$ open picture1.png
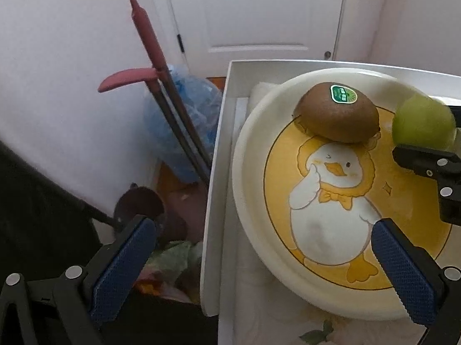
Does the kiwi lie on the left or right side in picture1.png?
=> Right
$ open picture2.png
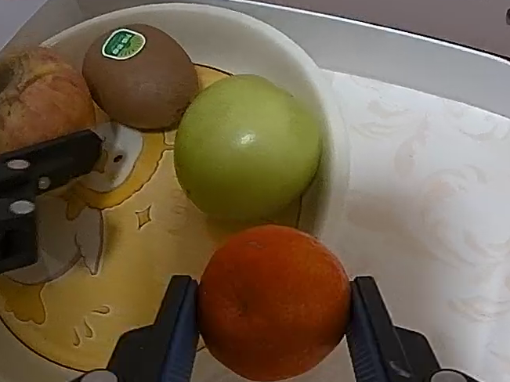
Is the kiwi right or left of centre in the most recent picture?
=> Left
